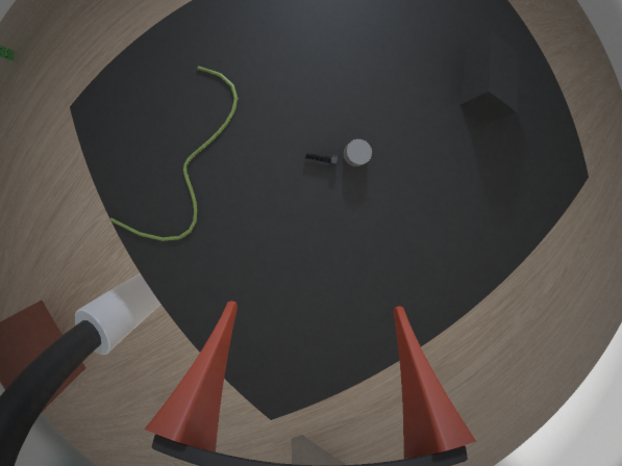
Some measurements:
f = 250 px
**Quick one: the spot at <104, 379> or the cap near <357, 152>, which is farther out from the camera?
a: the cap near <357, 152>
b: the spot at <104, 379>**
b

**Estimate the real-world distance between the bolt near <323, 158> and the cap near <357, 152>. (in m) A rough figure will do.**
0.04 m

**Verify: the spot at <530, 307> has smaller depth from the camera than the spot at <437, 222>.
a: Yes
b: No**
b

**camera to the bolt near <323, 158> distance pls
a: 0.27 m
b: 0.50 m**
a

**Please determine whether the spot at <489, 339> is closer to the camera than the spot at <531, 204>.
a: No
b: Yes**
a

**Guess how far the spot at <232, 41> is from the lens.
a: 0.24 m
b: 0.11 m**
a

